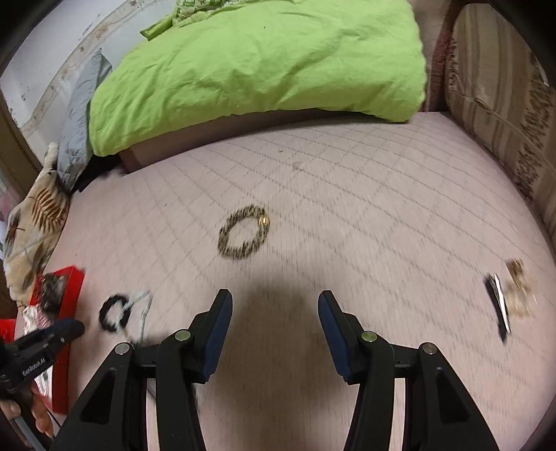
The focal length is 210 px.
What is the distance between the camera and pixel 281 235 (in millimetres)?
213

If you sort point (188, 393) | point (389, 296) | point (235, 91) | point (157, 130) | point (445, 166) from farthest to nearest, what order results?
point (157, 130)
point (235, 91)
point (445, 166)
point (389, 296)
point (188, 393)

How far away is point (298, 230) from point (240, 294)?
83 mm

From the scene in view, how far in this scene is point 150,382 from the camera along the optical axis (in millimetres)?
152

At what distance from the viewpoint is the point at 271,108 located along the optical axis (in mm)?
305

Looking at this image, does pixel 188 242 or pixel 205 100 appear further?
pixel 205 100

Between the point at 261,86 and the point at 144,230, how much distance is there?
28.0 cm

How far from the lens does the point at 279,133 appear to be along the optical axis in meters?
0.344

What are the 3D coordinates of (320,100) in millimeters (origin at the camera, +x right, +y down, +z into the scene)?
(72, -217, 276)

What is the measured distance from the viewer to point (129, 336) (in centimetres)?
18.4

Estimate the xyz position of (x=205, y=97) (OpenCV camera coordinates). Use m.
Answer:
(-0.110, -0.229, 0.275)

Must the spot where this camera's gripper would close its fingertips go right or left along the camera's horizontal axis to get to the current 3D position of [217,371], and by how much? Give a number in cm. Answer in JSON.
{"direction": "left", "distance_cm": 4.9}

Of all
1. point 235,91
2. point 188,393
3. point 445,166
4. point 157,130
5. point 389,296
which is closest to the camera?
point 188,393

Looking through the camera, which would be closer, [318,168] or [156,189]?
[318,168]

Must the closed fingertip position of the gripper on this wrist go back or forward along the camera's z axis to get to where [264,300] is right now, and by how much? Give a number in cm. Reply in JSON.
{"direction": "forward", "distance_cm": 5.0}

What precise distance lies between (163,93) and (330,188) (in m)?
0.325

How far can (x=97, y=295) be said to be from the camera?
9.05 inches

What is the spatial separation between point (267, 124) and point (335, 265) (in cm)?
31.4

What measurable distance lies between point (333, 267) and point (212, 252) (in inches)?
4.97

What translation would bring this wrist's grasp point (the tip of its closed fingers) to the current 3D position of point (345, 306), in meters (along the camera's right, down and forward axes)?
(0.055, 0.017, 0.028)

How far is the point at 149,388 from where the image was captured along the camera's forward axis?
14.8 centimetres

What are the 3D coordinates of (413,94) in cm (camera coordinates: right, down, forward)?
(22.1, -23.2, 22.6)

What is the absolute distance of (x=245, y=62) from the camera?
0.230 meters

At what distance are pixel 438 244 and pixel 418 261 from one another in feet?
0.105

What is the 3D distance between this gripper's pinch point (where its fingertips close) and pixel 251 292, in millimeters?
62

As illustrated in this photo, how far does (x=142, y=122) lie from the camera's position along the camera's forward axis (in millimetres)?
306

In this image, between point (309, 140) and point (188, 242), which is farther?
point (309, 140)
